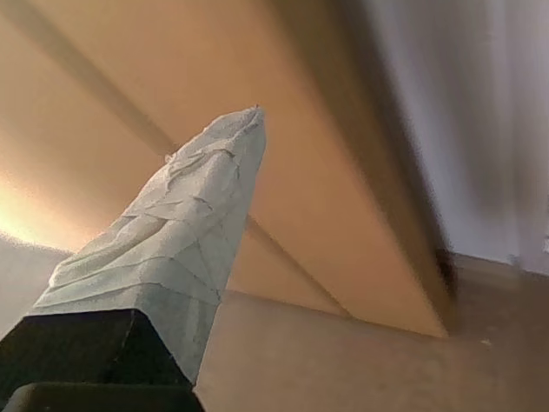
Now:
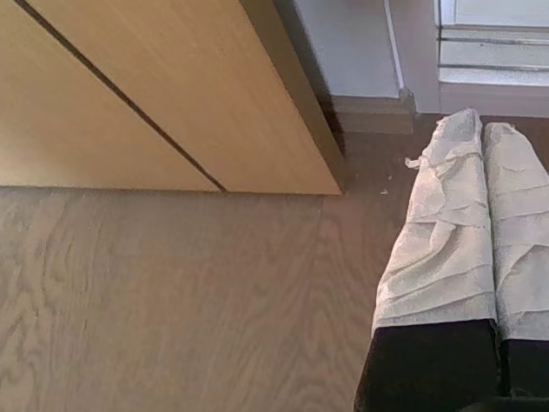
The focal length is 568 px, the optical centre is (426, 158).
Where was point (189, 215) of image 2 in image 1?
[318, 333]
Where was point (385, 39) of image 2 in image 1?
[505, 229]
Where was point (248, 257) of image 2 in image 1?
[361, 381]
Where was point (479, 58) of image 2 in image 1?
out of view
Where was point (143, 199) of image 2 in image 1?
[284, 311]
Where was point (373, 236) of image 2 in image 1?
[471, 382]
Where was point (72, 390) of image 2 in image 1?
out of view
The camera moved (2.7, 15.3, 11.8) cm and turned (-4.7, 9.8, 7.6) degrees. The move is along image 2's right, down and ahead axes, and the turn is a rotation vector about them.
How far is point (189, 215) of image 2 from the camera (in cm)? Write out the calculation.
In image 1: (318, 333)
Lens distortion: small
With the camera's turn undone = (318, 333) rotated by (4.7, -9.8, -7.6) degrees = (239, 309)
Disparity in y = 309 - 215 = 94 px
Pixels from centre = 309 - 158 = 151 px
Depth = (focal length · move down - pixels from centre · move ahead) / disparity = (568 · 15.3 - 151 · 11.8) / 94 = (8690.4 - 1781.8) / 94 = 6908.6 / 94 = 73.5 cm
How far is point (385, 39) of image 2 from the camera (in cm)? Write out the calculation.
In image 1: (505, 229)
Lens distortion: small
With the camera's turn undone = (505, 229) rotated by (4.7, -9.8, -7.6) degrees = (413, 177)
Disparity in y = 177 - 39 = 138 px
Pixels from centre = 177 - 158 = 19 px
Depth = (focal length · move down - pixels from centre · move ahead) / disparity = (568 · 15.3 - 19 · 11.8) / 138 = (8690.4 - 224.2) / 138 = 8466.2 / 138 = 61.3 cm
